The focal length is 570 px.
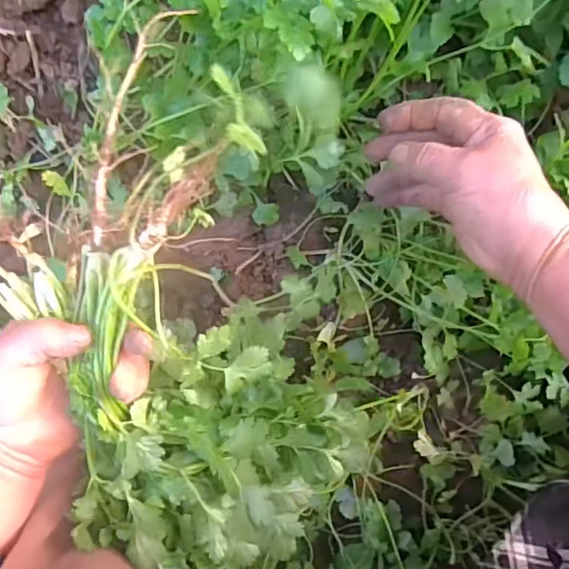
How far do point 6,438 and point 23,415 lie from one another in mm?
15

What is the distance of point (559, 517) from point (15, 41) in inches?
22.41

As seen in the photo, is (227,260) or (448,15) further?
(227,260)

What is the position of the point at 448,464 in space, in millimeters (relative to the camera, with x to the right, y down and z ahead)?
(171, 188, 594)

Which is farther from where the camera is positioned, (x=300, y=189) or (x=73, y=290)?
(x=300, y=189)

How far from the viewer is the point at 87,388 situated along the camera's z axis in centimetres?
30.8

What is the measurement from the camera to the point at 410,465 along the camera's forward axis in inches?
23.43

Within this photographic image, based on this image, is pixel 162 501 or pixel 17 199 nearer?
pixel 162 501

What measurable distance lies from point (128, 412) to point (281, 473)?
0.130m

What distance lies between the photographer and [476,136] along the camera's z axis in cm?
33.6

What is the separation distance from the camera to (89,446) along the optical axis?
32.4cm

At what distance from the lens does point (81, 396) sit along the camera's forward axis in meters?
0.308

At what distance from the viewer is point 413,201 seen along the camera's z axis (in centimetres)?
39.9

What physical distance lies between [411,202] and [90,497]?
11.08 inches

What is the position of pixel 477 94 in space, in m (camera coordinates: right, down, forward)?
(0.158, -0.155, 0.485)

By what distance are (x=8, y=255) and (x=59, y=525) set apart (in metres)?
0.291

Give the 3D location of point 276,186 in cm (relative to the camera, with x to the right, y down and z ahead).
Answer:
(-0.8, -9.5, 56.4)

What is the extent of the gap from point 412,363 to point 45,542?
0.379m

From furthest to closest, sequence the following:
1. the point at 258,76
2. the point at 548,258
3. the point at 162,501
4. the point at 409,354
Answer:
1. the point at 409,354
2. the point at 258,76
3. the point at 162,501
4. the point at 548,258

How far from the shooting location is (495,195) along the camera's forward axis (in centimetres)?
30.6

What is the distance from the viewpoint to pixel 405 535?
0.576 meters

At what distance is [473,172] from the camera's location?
314 millimetres

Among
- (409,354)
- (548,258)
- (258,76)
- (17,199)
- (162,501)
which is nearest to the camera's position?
(548,258)
